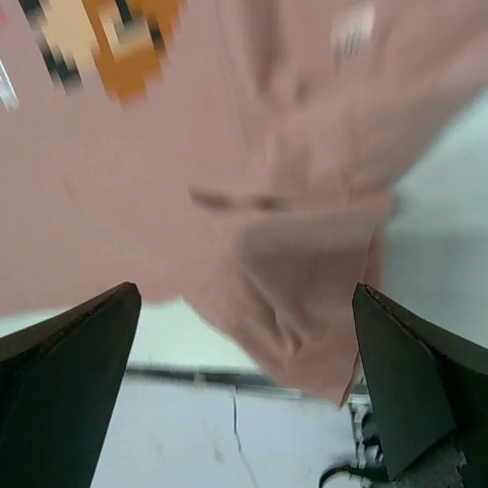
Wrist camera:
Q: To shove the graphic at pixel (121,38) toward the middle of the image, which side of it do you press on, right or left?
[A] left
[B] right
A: A
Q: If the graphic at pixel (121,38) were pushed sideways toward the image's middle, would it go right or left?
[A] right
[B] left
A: A
